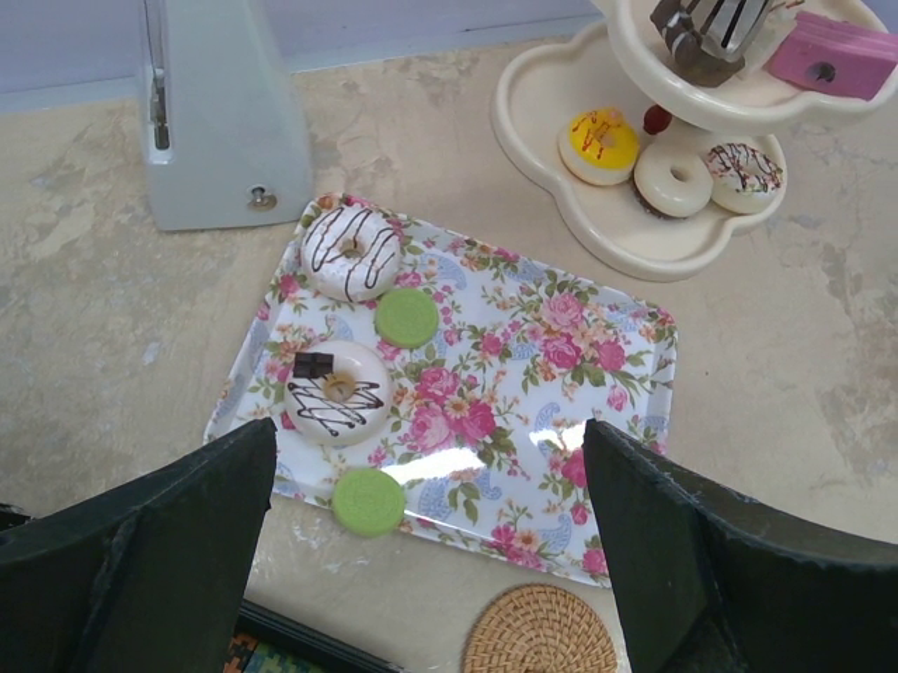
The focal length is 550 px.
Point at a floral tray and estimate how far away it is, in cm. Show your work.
Location: (538, 351)
Endpoints: (403, 529), (501, 248)
Size in pixels = sqrt((501 - 403)**2 + (529 - 248)**2) = 298 px
Real size ~ 21.3 cm
Distance = focal length * real size / size in pixels = 550 * 21.3 / 298 = 39.3 cm
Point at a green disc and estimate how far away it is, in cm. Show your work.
Location: (369, 498)
Endpoints: (331, 502), (404, 502)
Size in pixels = 404 - 331 = 73 px
Real size ~ 4.4 cm
Distance = focal length * real size / size in pixels = 550 * 4.4 / 73 = 33.2 cm
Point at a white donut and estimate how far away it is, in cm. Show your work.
Location: (351, 253)
Endpoints: (300, 253), (400, 253)
Size in pixels = 400 - 300 = 100 px
Real size ~ 6.7 cm
Distance = focal length * real size / size in pixels = 550 * 6.7 / 100 = 36.9 cm
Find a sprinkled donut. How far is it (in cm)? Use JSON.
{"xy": [747, 175], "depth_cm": 46.7}
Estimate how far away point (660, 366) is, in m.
0.419
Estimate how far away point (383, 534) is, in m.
0.343
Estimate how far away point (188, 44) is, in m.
0.264
